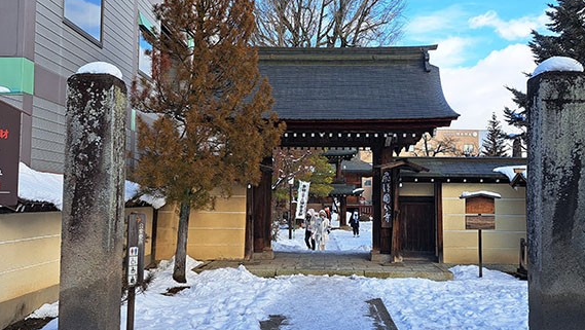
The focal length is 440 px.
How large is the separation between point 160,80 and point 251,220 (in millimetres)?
5088

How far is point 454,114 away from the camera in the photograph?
11529mm

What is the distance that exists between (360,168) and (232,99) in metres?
30.9

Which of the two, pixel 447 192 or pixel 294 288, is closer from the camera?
pixel 294 288

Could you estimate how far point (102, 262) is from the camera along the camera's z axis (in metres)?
5.17

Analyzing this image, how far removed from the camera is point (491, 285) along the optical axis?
1006 centimetres

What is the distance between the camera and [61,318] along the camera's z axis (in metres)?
5.08

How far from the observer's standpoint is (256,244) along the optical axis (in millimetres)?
12928

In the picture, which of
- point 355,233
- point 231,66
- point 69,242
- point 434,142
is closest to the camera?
point 69,242

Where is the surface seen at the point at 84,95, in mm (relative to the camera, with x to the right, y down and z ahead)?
(-2530, -851, 5351)

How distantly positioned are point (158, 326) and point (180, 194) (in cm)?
345

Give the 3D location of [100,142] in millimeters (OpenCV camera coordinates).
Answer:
(-2313, -271, 5271)

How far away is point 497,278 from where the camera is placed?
11.1m

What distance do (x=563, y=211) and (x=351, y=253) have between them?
10.1 meters

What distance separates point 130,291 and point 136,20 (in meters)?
9.01

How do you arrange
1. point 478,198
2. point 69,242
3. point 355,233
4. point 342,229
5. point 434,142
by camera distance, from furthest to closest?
point 434,142 → point 342,229 → point 355,233 → point 478,198 → point 69,242

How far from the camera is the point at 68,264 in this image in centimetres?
514

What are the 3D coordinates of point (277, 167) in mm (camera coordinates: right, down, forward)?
(-757, 104, 21492)

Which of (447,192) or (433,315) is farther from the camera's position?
(447,192)

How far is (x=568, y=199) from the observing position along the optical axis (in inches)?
196

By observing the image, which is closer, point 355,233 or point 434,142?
point 355,233

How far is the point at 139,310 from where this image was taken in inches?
290

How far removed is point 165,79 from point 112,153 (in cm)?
471
